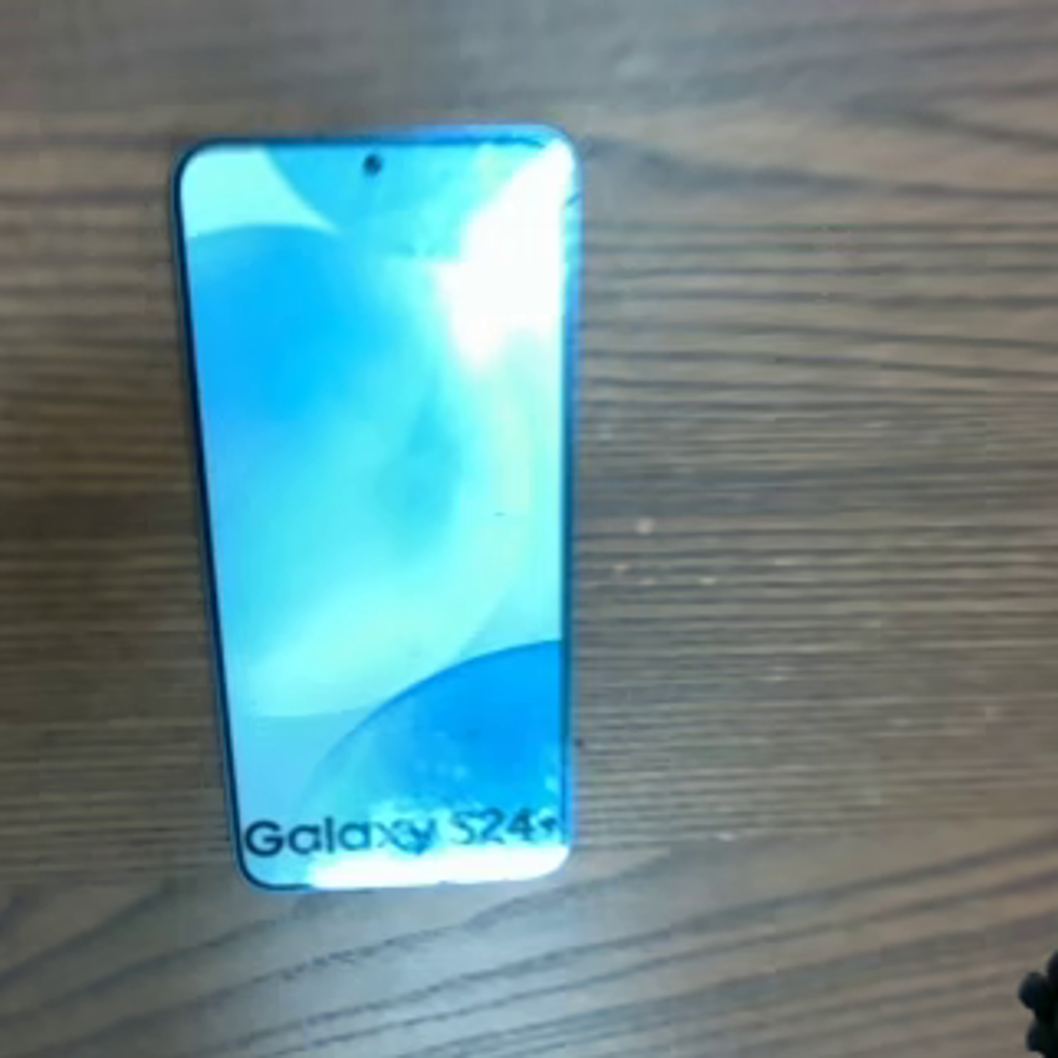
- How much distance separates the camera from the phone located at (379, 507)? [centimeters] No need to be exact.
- About 22cm.
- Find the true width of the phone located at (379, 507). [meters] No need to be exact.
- About 0.07m.
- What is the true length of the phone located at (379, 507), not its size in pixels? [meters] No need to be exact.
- About 0.16m.
